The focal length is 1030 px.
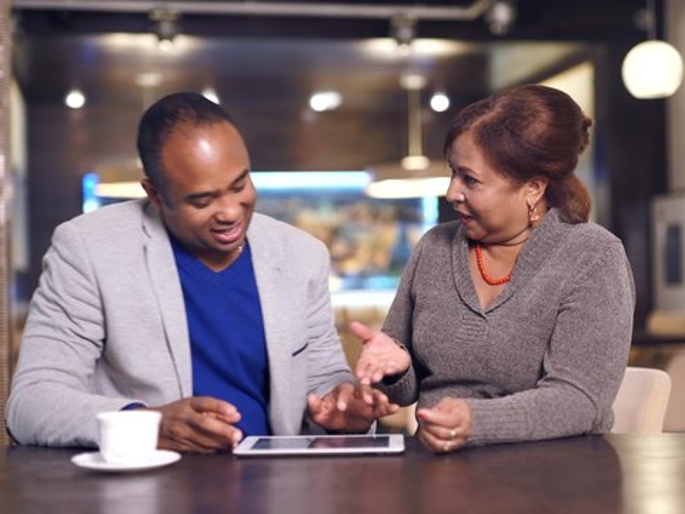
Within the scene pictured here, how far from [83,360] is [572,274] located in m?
0.91

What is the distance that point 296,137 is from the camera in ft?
36.4

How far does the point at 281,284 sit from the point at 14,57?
7.32 metres

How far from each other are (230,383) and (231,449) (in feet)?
1.36

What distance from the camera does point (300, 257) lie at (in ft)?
6.94

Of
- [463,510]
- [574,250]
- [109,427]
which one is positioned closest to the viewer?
[463,510]

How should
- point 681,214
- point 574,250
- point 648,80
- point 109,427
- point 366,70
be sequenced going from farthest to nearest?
point 366,70 > point 681,214 > point 648,80 > point 574,250 > point 109,427

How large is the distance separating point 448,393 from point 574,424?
32 cm

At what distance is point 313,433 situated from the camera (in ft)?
6.82

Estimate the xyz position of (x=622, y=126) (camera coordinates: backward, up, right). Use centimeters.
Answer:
(-876, 112, 240)

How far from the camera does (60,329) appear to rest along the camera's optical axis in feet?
6.28

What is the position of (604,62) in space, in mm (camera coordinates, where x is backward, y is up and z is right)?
(-8709, 1659, 2230)

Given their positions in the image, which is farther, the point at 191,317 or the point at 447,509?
the point at 191,317

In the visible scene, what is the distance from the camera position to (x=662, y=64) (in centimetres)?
637

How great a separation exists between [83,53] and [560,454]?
27.6 ft

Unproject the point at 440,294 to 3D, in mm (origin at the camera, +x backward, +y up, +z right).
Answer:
(-2022, -74, 192)

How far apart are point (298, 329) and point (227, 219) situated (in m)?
0.29

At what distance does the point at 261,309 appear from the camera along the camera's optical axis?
2025 millimetres

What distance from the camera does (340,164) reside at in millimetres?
11279

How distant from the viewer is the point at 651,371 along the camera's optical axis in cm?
202

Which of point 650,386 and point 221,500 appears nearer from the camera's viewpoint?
point 221,500

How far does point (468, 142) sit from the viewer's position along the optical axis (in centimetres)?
199

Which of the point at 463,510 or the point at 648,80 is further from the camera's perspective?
the point at 648,80
